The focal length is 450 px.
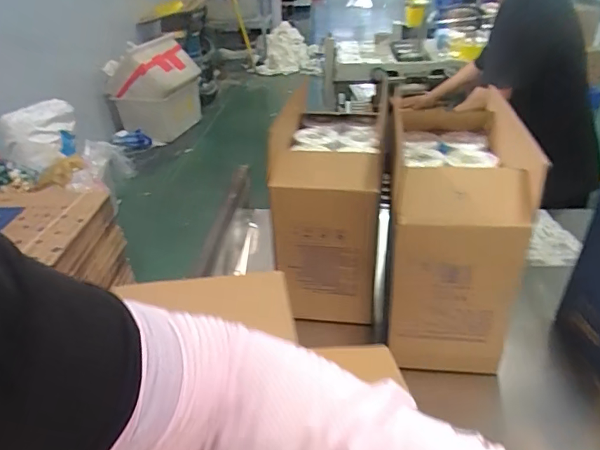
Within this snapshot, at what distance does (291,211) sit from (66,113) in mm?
1978

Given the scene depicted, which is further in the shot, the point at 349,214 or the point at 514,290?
the point at 349,214

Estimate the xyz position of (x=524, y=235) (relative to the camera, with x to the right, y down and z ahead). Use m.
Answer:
(0.339, 0.015, 0.679)

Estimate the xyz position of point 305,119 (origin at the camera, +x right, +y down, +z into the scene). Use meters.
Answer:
(0.015, -0.248, 1.068)

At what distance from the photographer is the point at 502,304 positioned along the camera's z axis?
0.760 metres

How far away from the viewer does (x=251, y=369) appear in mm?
321

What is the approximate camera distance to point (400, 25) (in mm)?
2339

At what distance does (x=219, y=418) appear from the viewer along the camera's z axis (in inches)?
11.84

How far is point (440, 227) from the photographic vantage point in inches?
27.45

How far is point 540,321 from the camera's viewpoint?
0.931m

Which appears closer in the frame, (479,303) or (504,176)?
(504,176)

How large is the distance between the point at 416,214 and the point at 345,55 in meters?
1.628

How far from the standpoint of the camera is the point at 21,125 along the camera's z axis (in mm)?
2349

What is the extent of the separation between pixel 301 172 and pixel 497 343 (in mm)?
467

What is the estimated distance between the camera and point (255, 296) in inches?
22.76

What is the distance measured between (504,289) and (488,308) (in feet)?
0.159

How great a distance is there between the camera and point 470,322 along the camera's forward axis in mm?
793

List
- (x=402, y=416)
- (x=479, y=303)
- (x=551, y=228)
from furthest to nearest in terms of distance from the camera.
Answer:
(x=551, y=228) > (x=479, y=303) > (x=402, y=416)

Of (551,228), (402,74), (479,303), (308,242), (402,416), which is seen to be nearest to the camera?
(402,416)

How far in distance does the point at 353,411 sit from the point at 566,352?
82.6 cm

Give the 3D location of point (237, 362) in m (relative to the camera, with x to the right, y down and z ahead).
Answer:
(-0.044, 0.098, 0.324)

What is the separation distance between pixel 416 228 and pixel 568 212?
935 mm

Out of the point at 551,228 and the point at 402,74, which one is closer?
the point at 551,228
